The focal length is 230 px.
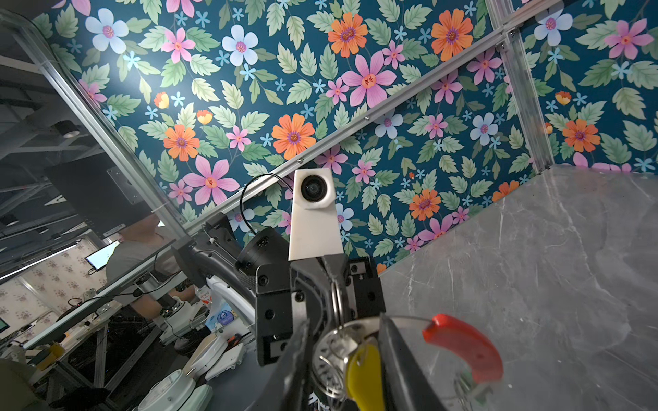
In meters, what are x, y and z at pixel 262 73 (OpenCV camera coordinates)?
(-0.214, -0.303, 0.597)

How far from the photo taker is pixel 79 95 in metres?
0.542

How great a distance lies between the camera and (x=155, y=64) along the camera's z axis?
56.3 cm

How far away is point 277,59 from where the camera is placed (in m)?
0.595

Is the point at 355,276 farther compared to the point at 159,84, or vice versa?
the point at 159,84

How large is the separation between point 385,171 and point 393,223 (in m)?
0.160

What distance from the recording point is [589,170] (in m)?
0.582

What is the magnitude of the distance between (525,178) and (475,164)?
0.187 metres

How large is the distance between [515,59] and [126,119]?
1033 millimetres

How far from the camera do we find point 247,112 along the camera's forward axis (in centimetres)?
61.2

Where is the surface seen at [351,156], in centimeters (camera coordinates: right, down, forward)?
(2.1, -11.4, 67.6)

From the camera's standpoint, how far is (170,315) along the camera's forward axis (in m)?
1.073

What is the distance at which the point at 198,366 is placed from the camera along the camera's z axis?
66.6cm

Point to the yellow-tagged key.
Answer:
(363,373)

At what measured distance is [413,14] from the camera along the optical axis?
607 mm

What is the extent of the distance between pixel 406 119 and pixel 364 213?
0.945 feet

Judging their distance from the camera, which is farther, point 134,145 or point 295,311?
point 134,145

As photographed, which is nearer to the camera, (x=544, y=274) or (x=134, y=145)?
(x=544, y=274)
